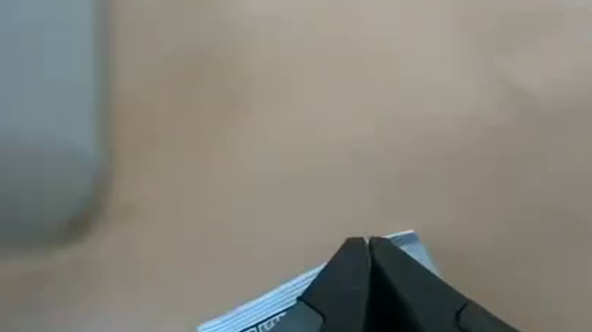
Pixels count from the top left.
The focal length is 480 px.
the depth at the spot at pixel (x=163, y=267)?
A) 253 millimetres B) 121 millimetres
B
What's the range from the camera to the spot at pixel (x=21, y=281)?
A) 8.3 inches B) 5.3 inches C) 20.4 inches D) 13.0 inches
B
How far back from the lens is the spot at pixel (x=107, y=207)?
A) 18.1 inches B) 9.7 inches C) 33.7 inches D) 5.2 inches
D
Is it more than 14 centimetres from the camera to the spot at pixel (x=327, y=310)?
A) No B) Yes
A
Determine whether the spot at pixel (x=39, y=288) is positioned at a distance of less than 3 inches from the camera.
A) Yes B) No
B
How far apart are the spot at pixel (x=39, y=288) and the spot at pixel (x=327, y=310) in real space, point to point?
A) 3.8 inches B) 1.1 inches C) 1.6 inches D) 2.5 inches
A
